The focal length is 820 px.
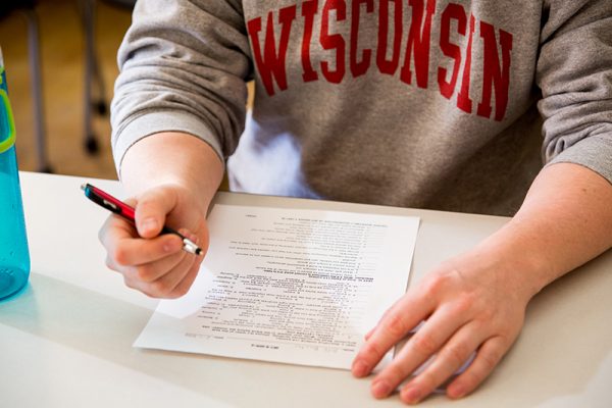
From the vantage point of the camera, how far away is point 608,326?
0.72m

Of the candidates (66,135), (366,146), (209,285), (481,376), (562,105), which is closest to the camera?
(481,376)

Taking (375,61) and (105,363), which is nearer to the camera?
(105,363)

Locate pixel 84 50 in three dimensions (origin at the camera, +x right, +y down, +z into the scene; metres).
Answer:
(-0.82, -0.57, 3.03)

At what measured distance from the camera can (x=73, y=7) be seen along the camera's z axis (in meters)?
3.32

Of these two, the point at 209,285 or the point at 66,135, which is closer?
the point at 209,285

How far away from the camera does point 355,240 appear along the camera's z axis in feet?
2.76

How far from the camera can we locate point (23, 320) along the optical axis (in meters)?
0.75

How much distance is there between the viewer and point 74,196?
0.93 m

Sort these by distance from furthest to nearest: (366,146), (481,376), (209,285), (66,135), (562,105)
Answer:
(66,135) > (366,146) > (562,105) > (209,285) > (481,376)

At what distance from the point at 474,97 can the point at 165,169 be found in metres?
0.39

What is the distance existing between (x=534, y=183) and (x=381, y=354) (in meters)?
0.30

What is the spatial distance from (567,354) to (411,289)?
0.15m

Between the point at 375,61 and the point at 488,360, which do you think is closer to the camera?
the point at 488,360

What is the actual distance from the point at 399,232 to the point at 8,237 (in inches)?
15.1

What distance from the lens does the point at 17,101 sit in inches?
107

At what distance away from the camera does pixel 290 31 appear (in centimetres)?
100

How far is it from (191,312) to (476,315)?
0.84ft

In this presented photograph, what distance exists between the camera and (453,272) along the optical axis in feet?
2.38

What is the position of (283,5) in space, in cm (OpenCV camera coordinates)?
(-3, -24, 98)

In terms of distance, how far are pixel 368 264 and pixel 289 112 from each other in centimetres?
35

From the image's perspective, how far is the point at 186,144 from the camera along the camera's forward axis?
0.89 metres

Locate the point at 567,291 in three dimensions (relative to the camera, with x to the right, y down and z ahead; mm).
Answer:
(245, 82, 769)
